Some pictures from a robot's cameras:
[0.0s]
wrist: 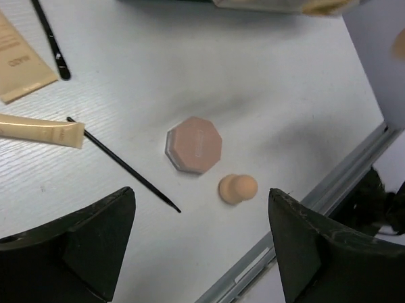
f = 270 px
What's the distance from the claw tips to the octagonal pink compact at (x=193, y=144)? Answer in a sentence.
Measured from the fingertips, the octagonal pink compact at (x=193, y=144) is 17.1 cm away.
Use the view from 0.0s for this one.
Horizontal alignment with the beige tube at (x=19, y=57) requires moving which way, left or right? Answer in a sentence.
Horizontally, the beige tube at (x=19, y=57) is offset from the gripper to the left.
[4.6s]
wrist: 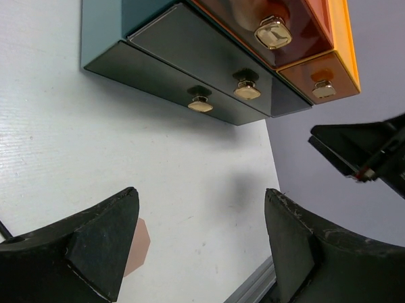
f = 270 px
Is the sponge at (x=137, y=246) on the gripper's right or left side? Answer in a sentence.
To bring the tool in line with the sponge at (x=137, y=246), nudge it left.
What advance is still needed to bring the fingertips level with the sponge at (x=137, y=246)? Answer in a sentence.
Only counting the approach direction, the sponge at (x=137, y=246) is forward of the fingertip plane by 3.2 cm.
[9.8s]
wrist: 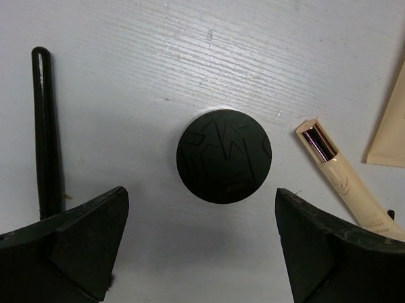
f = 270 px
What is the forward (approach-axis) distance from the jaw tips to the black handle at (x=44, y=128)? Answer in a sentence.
The along-axis distance from the fingertips to the black handle at (x=44, y=128) works out to 4.6 cm.
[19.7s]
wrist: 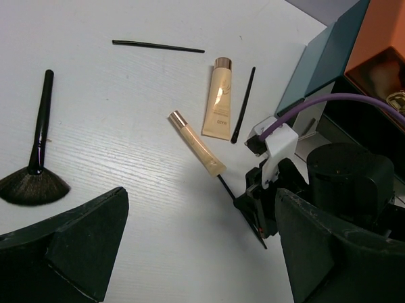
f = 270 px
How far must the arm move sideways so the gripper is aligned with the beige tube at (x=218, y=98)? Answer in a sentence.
The lateral shift required before the jaws line up with the beige tube at (x=218, y=98) is 1.8 cm to the right.
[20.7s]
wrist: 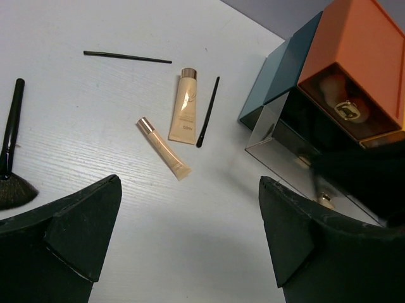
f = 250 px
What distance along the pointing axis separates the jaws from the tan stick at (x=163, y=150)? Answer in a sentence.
Along the tool axis, the tan stick at (x=163, y=150) sits beyond the tool tip by 19.6 cm.
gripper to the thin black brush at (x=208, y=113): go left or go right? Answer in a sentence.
Horizontally, the thin black brush at (x=208, y=113) is offset from the gripper to the right.
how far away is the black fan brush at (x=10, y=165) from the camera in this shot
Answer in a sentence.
The black fan brush at (x=10, y=165) lies at roughly 33.1 cm from the camera.
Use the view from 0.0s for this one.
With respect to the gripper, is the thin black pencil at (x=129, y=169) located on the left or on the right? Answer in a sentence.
In the photo, the thin black pencil at (x=129, y=169) is found to the left of the gripper.
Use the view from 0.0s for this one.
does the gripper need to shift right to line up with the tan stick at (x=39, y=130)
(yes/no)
no
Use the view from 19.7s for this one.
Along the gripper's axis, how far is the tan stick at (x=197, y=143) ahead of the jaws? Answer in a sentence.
The fingertips would draw even with the tan stick at (x=197, y=143) after a forward move of 21.9 cm.
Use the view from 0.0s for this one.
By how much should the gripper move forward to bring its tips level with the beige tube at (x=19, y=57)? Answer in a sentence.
The axial distance from the jaws to the beige tube at (x=19, y=57) is 15.2 cm.
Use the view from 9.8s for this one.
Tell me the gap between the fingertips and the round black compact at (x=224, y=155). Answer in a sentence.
From the end effector fingertips to the round black compact at (x=224, y=155) it is 3.4 cm.
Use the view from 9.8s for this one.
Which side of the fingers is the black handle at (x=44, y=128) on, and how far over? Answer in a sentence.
Centering the tool tip on the black handle at (x=44, y=128) calls for a sideways translation of 10.4 cm to the left.
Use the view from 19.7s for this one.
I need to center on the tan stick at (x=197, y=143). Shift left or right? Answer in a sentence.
To bring the tool in line with the tan stick at (x=197, y=143), nudge it left.
